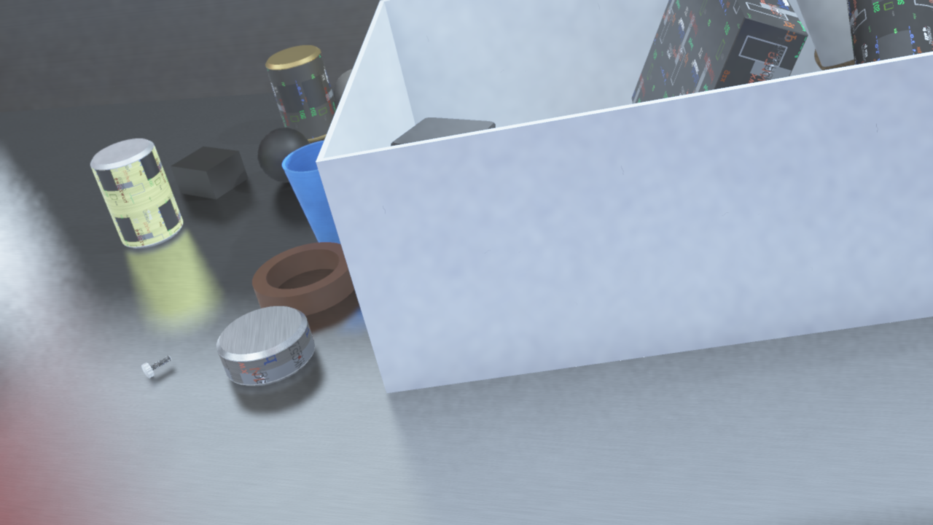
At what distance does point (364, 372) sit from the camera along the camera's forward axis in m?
1.002

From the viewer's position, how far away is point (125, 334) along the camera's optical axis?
1.156m

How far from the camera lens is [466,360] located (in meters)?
0.946

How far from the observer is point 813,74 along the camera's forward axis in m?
0.806

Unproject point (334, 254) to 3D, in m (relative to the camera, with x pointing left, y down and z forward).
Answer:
(0.135, -0.009, 1.164)

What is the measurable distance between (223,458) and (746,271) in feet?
1.471

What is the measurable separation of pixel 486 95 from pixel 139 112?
29.06 inches

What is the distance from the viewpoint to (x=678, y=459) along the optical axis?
81.9 cm

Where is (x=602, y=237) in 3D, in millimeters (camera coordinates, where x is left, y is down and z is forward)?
(-105, -19, 881)

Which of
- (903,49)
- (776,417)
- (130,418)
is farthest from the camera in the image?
(130,418)

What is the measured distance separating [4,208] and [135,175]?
0.352 metres

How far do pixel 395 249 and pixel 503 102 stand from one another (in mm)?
404

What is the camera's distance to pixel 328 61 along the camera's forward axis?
186.8cm

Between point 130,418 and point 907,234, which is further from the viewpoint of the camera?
point 130,418

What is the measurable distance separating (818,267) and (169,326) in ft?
2.086

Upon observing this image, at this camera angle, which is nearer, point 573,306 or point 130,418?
point 573,306

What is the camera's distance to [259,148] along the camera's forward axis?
1376 mm

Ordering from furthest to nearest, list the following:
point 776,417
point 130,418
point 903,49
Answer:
point 130,418, point 903,49, point 776,417

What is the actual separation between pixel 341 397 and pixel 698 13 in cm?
45.4

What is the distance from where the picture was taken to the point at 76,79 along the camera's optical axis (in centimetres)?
207.1

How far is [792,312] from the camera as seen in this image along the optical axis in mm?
905

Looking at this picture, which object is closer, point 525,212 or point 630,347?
point 525,212

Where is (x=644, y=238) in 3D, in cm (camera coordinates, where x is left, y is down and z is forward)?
(-13.8, -1.8, 87.9)
